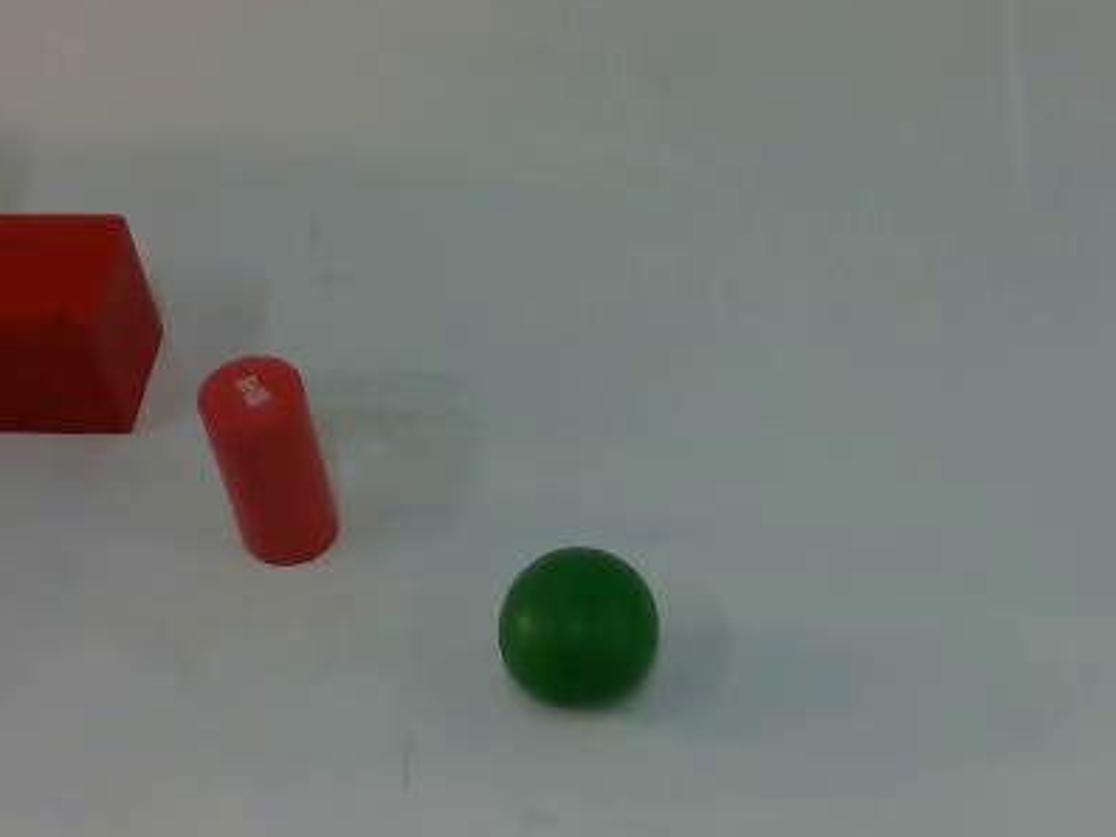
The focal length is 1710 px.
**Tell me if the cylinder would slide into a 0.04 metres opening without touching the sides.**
yes

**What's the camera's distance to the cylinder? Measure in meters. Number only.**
0.475

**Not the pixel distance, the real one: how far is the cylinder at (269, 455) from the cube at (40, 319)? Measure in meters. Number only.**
0.093

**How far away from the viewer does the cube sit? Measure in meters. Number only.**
0.510

